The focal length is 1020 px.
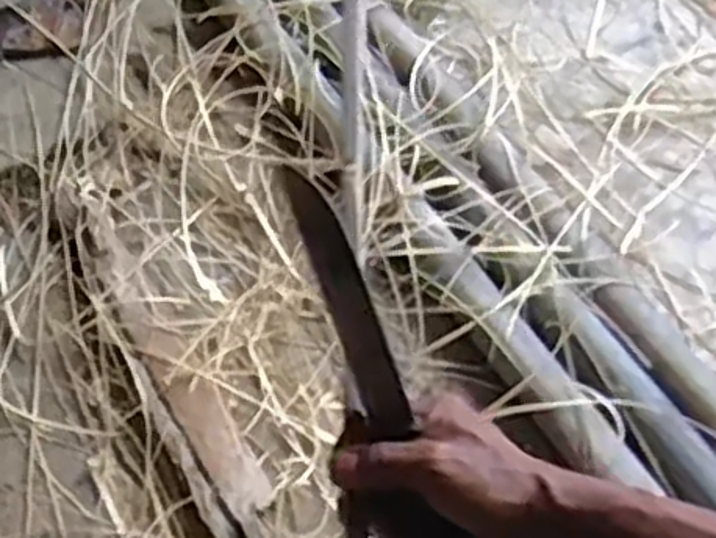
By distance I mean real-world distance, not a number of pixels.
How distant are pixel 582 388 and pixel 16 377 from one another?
716 mm

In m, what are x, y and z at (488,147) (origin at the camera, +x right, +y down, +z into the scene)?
(0.177, -0.167, 1.397)

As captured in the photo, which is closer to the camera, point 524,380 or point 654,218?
point 524,380

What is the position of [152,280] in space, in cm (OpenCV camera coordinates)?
(-27.6, 1.5, 135.4)

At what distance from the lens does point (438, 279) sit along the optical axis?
1352mm

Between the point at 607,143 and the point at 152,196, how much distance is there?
0.656 m

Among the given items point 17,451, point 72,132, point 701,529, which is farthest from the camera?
point 72,132

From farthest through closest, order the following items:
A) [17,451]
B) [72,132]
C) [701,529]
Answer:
[72,132] > [17,451] > [701,529]

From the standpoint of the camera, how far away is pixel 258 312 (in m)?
1.367

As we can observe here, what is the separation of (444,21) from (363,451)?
1066 millimetres

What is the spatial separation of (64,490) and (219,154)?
49.3 centimetres

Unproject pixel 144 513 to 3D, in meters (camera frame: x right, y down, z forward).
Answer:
(-0.263, 0.298, 1.267)

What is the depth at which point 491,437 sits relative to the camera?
55.6cm

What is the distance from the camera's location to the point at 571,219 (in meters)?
1.366

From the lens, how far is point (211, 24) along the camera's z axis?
1494 millimetres

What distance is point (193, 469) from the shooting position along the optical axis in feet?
4.125

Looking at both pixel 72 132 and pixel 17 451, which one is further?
pixel 72 132

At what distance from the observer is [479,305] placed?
4.401 feet

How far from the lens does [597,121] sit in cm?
152.5

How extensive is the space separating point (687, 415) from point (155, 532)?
0.662m

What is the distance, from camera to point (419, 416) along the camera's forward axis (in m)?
0.579

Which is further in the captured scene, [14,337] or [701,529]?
[14,337]

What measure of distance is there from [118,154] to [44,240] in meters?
0.161
